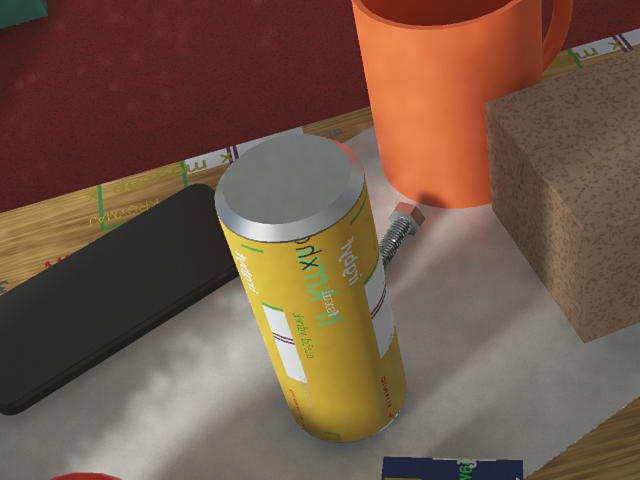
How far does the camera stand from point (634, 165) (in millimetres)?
384

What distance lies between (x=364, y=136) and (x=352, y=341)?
211 millimetres

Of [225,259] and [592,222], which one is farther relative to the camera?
[225,259]

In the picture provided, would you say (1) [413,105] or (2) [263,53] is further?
(2) [263,53]

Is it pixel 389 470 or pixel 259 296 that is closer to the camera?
pixel 259 296

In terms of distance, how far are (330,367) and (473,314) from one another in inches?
4.10

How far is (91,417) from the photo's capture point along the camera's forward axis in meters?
0.436

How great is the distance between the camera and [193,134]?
174.4 centimetres

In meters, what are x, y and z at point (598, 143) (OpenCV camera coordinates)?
(0.118, -0.041, 0.397)

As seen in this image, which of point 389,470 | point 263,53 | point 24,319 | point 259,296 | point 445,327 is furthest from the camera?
point 263,53

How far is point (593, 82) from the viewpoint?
425mm

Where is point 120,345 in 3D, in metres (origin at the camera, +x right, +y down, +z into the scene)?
(-0.097, 0.051, 0.457)

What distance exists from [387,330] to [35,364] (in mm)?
187

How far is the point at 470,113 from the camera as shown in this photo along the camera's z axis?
440 millimetres

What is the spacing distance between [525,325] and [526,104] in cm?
10.0

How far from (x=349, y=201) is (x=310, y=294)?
0.123ft

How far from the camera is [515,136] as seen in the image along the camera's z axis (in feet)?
1.343

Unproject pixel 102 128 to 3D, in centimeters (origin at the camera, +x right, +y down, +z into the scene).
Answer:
(-41.9, -21.5, 180.8)

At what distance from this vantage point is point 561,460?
14.94 inches

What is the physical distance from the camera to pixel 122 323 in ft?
1.515

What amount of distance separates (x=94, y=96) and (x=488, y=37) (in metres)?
1.579

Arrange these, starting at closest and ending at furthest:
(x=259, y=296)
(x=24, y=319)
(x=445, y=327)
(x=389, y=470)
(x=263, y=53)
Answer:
(x=259, y=296)
(x=389, y=470)
(x=445, y=327)
(x=24, y=319)
(x=263, y=53)

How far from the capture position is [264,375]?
1.426ft
